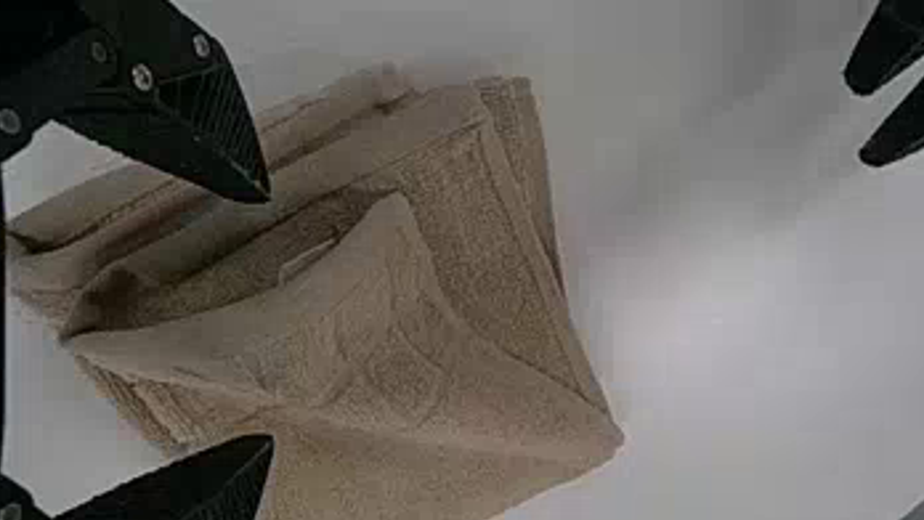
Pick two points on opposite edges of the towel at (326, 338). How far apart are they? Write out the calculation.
Physical span ≈ 20.1 cm
Edge pixels: (131, 418), (556, 245)
Span in the image = √((556 − 131)² + (418 − 245)²) = 459 px
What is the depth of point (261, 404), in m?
0.239
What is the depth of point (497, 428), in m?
0.271
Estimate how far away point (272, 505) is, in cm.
25.5
